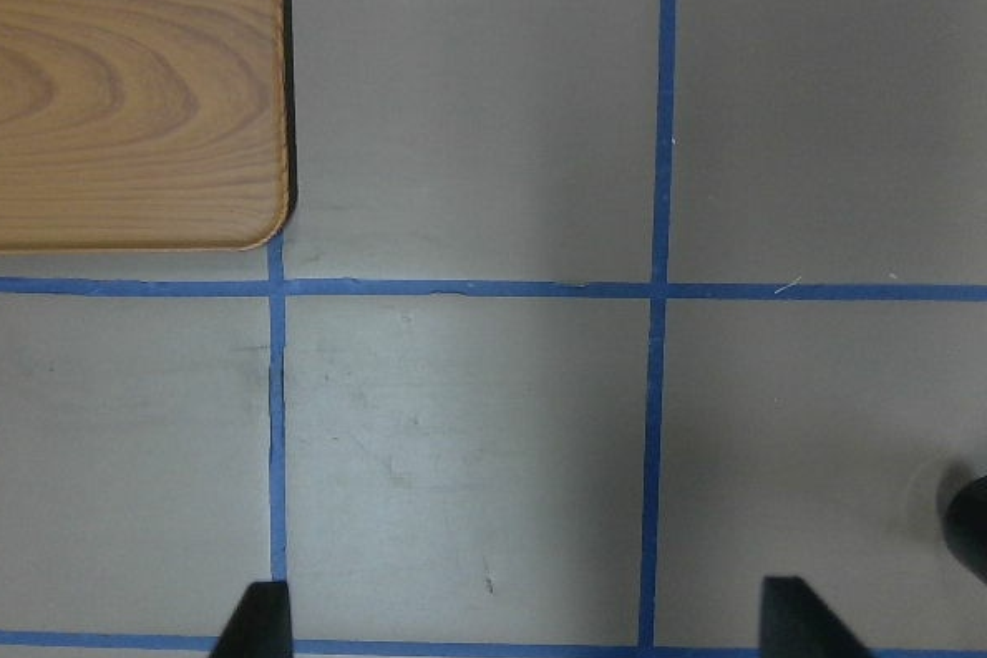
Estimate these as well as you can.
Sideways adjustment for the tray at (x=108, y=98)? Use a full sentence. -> To line the gripper up with the tray, it needs to move 232 mm to the left.
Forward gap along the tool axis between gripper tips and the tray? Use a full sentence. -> For the fingertips to be even with the tray, the arm must advance 336 mm.
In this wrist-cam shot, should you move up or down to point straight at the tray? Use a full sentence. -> For pointing at the tray, the required shift in the wrist image is up.
